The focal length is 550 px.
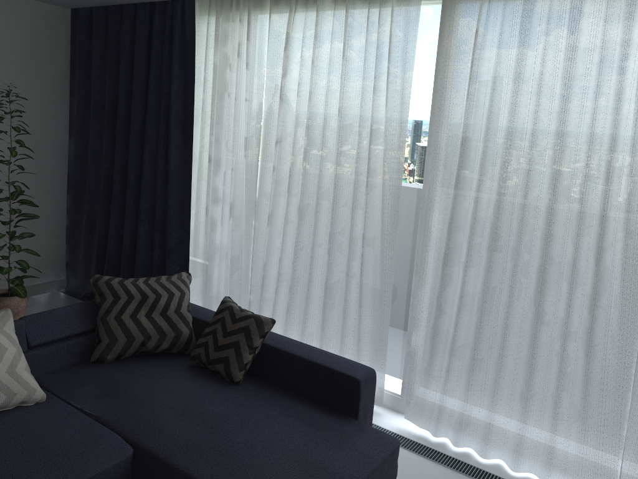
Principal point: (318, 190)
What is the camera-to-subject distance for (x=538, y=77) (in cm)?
273

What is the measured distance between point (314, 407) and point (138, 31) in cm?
316

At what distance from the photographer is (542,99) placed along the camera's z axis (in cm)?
273

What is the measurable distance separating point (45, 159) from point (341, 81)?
2973 mm

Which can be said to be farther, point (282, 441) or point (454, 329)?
point (454, 329)

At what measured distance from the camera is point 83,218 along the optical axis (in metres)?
4.98

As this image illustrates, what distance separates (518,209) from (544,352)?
0.73 metres

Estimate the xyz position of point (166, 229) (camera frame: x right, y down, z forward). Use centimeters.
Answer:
(-122, 32, 440)

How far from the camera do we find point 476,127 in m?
2.93

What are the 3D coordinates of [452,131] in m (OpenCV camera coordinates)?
(0.73, -0.32, 3.01)

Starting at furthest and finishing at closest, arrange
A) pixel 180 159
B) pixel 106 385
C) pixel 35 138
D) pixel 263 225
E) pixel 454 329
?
pixel 35 138 > pixel 180 159 > pixel 263 225 > pixel 454 329 > pixel 106 385

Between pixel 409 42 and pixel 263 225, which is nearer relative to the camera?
pixel 409 42

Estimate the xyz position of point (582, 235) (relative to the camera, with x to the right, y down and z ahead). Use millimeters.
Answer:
(1269, 217, 2653)

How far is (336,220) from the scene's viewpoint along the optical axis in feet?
11.4

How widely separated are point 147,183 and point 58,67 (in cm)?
145

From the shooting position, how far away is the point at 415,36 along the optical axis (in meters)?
3.16

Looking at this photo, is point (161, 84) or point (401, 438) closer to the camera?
point (401, 438)

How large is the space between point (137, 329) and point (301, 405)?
103cm

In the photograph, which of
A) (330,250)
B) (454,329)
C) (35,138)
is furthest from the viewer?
(35,138)

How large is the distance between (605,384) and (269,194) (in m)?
2.29

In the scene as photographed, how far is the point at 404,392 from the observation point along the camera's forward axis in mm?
3380

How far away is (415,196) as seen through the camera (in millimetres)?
3311

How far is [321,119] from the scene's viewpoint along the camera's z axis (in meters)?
3.57
